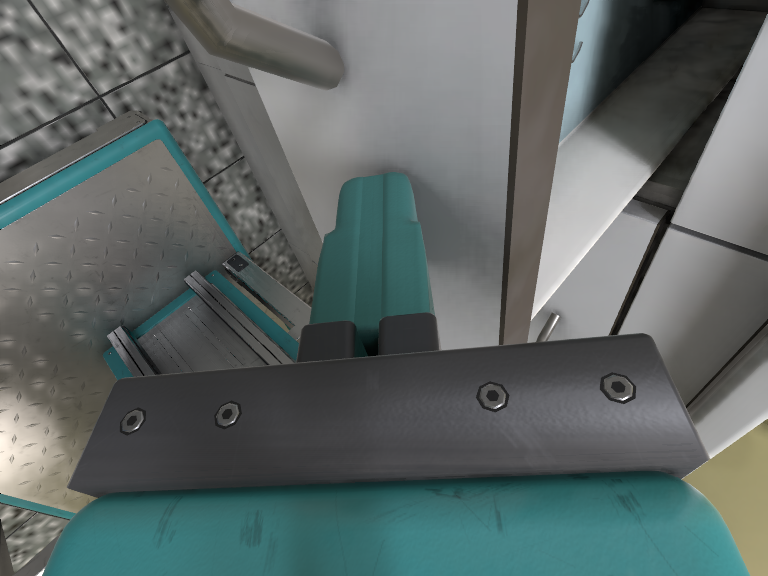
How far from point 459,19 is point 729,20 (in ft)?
1.600

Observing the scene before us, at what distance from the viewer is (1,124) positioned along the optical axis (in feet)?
1.831

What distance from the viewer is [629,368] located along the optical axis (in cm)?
6.1

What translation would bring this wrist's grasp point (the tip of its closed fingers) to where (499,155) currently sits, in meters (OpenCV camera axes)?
(0.024, -0.008, -0.043)

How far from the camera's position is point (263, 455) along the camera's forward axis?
62 millimetres

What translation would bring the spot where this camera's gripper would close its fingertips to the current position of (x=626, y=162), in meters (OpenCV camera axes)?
(0.172, -0.069, 0.159)

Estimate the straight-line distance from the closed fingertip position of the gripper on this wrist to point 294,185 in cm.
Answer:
63.8

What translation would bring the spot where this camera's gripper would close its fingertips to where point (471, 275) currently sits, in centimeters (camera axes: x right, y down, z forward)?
(2.7, 1.7, -0.3)

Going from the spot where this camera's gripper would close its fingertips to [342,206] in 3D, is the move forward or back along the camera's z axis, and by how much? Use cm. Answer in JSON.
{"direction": "back", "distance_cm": 2.1}

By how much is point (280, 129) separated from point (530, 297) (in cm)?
11.0

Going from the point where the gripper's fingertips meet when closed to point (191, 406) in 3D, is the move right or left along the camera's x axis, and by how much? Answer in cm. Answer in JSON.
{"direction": "left", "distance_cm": 3.4}

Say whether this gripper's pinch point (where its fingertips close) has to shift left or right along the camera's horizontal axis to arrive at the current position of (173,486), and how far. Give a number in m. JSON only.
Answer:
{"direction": "left", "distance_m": 0.033}

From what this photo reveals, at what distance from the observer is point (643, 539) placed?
0.047 meters

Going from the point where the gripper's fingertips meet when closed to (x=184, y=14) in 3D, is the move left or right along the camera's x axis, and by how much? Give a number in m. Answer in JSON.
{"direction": "left", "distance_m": 0.038}

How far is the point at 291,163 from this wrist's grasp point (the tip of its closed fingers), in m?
0.061

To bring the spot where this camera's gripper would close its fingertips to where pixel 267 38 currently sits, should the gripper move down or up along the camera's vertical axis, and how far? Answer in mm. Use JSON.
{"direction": "up", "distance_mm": 32}

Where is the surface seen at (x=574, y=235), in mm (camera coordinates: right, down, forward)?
(120, -33, 256)

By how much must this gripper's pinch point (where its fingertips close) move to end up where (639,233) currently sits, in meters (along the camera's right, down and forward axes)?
(0.192, -0.020, 0.177)

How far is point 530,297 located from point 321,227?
0.100 meters

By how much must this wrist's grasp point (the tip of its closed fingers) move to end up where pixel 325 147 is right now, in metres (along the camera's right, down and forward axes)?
(-0.020, -0.027, 0.008)
